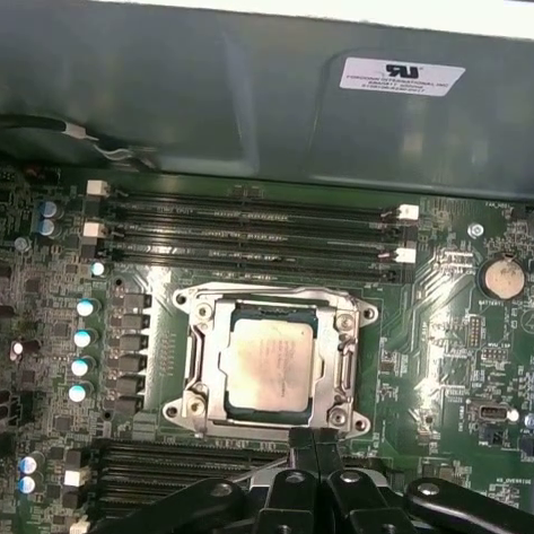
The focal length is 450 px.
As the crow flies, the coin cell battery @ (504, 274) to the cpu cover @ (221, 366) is 15 cm.
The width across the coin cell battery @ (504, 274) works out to 2 cm.
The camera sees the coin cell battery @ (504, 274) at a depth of 22 cm.
